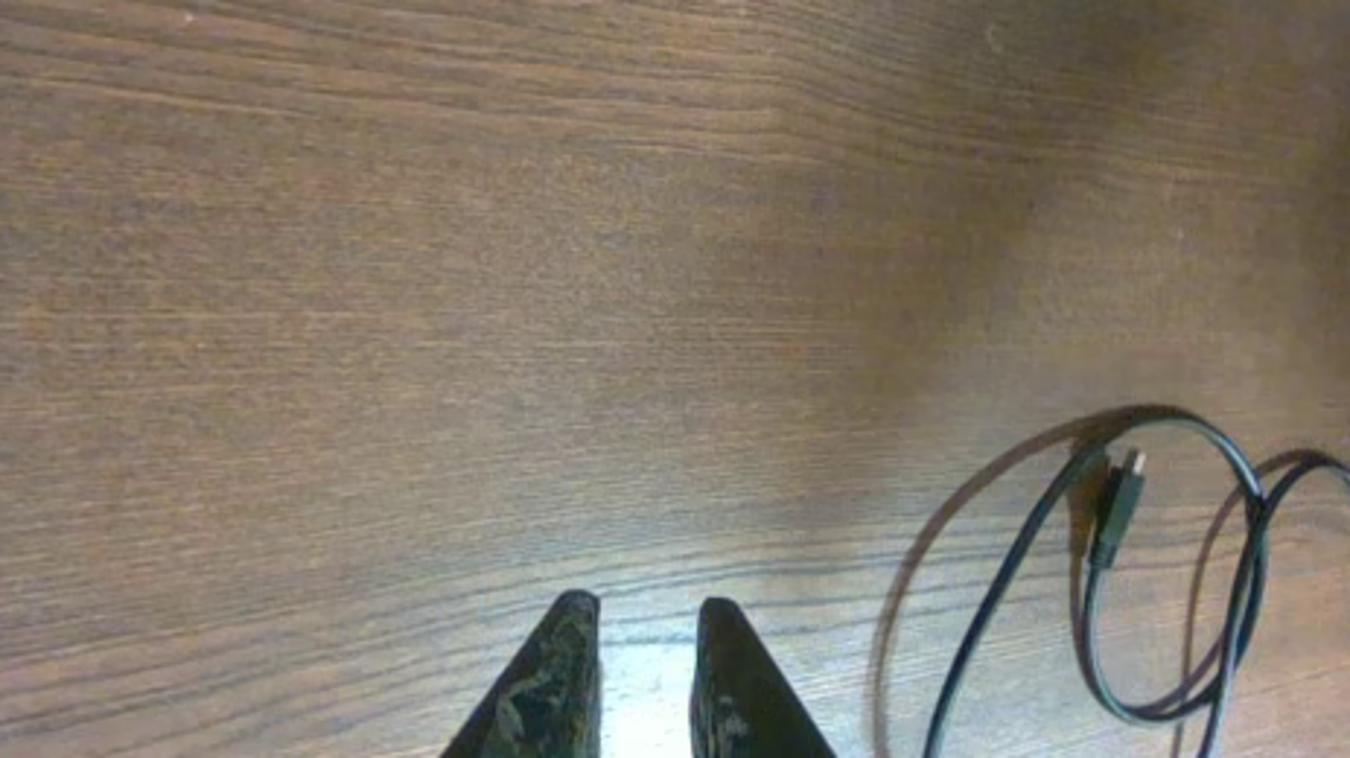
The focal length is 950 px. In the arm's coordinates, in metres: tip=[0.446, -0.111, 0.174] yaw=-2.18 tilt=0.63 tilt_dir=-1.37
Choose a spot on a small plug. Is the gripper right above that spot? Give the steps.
Small plug: pixel (1126, 479)
Spot straight below the gripper: (356, 421)
Gap right in the picture ≈ 0.310 m
Gap up in the picture ≈ -0.039 m
Picture right, in the arm's axes = (cos(yaw), sin(yaw)) = (cos(-2.18), sin(-2.18)) = (-0.572, -0.820)
Picture up, in the arm's axes = (-sin(yaw), cos(yaw)) = (0.820, -0.572)
Move = gap right × picture right + gap up × picture up = 0.310 × (-0.572, -0.820) + (-0.039) × (0.820, -0.572) = (-0.209, -0.232) m
Target = tip + move = (0.446, -0.111) + (-0.209, -0.232) = (0.237, -0.343) m
Length of the move = √((-0.209)² + (-0.232)²) = 0.312 m
Lined up (within 0.02 m)? 0.312 ≥ 0.02, so no
